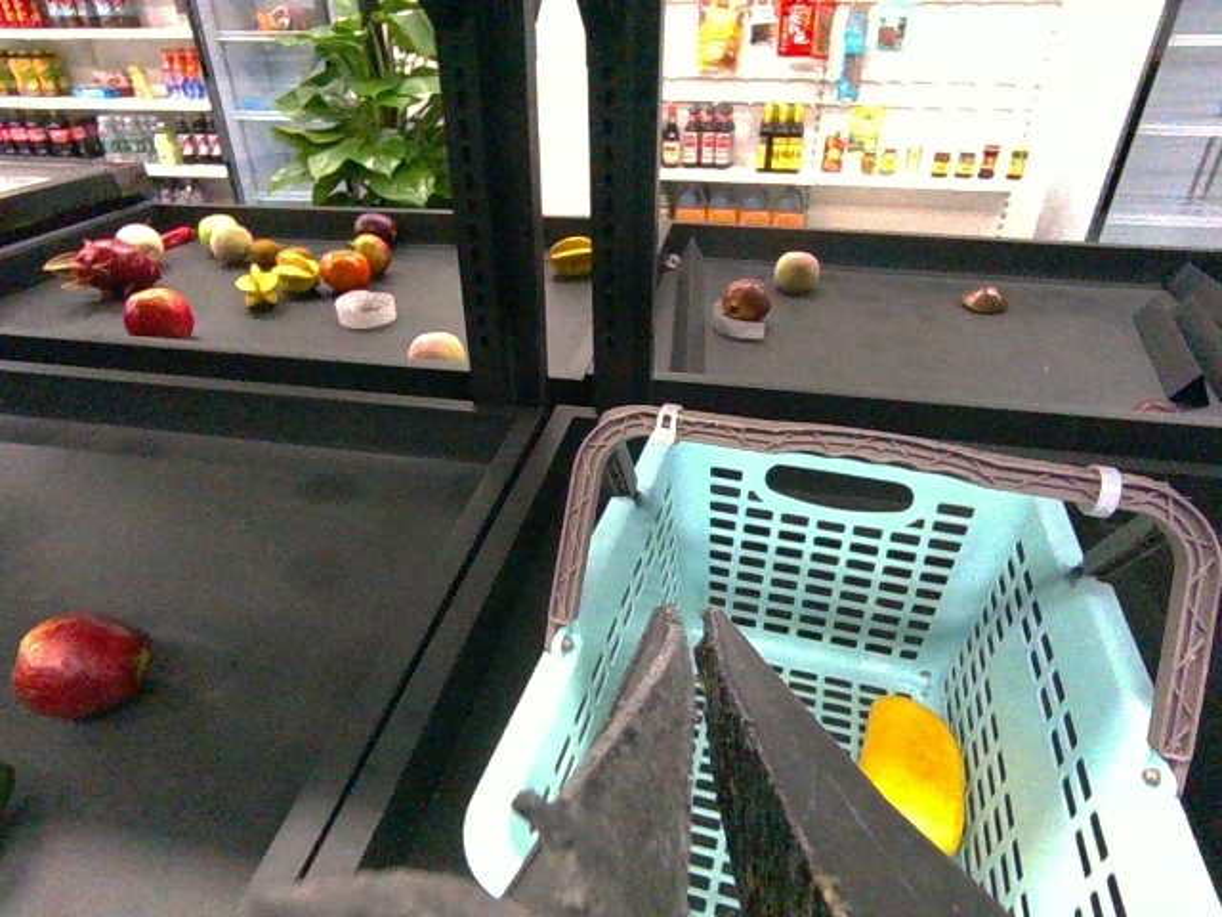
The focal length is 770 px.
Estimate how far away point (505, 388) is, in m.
0.883
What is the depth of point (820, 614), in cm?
62.7
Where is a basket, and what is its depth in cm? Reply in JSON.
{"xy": [764, 575], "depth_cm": 62.5}
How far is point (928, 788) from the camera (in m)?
0.480
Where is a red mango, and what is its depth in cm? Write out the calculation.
Position in the image: (83, 661)
Edge pixels: (82, 614), (82, 719)
Size in pixels = 719 - 614 = 105 px
Actual size: about 8.0 cm
Distance = focal length * actual size / size in pixels = 770 * 8.0 / 105 = 58.7 cm
